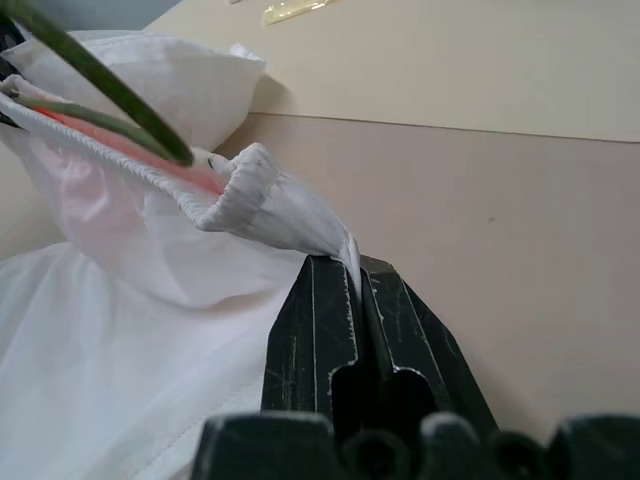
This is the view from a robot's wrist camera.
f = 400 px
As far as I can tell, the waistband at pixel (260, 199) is 0.080 metres from the camera.
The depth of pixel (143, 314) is 0.190 metres.
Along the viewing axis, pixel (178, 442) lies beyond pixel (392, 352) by 0.061 metres.
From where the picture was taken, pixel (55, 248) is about 0.262 metres away.
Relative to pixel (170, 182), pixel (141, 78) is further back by 0.155 metres.
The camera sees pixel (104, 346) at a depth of 0.190 metres.
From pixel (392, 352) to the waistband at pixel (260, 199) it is 0.040 metres.
